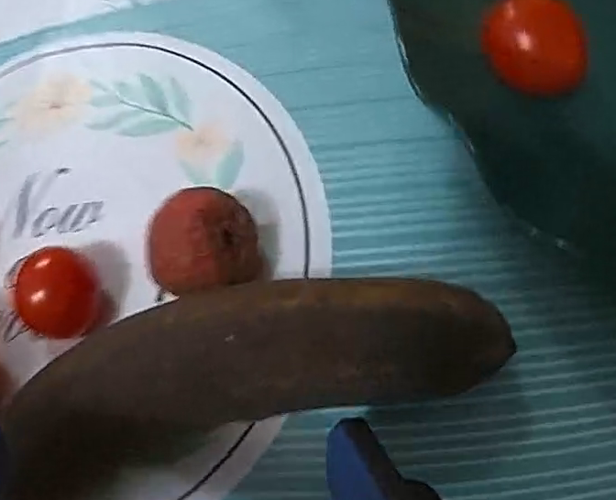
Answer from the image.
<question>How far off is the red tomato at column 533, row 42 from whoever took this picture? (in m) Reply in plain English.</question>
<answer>That's 0.154m.</answer>
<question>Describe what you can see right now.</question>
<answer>A dark brown banana, a shiny red tomato and a duller reddish round fruit are on or over a white floral plate, with another red tomato on a dark green dish at the upper right and a blue and black object at the bottom edge.</answer>
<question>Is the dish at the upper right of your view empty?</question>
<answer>No, it has a red tomato in it.</answer>
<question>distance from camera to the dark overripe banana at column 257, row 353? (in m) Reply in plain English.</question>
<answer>Around 0.122m.</answer>
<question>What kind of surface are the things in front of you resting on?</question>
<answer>They are on a teal surface with a striped pattern.</answer>
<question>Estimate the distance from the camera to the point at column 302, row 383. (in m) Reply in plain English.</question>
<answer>The point at column 302, row 383 sits about 0.123m away.</answer>
